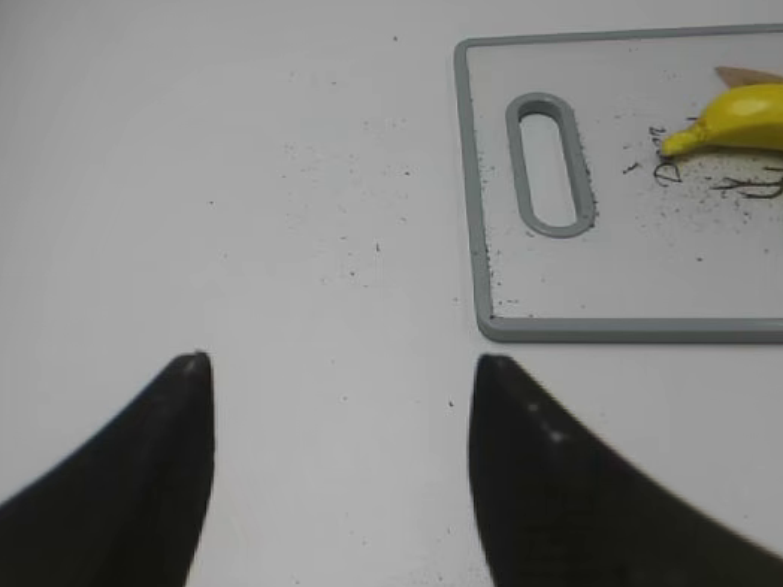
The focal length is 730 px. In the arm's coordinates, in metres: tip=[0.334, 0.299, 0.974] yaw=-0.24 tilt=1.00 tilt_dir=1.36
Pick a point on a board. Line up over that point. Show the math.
Board: pixel (623, 324)
Where the gripper would land: below the picture
Offset right in the picture: about 0.131 m
Offset up in the picture: about 0.129 m
Picture right, in the arm's axes = (cos(yaw), sin(yaw)) = (cos(-0.24), sin(-0.24)) = (0.971, -0.238)
Picture up, in the arm's axes = (-sin(yaw), cos(yaw)) = (0.238, 0.971)
Move = offset right * picture right + offset up * picture up = 0.131 * (0.971, -0.238) + 0.129 * (0.238, 0.971) = (0.158, 0.094) m
New position = tip + move = (0.334, 0.299) + (0.158, 0.094) = (0.492, 0.393) m
Length of the move = sqrt(0.158^2 + 0.094^2) = 0.184 m
Lined up already (within 0.02 m)? 0.184 >= 0.02, so no
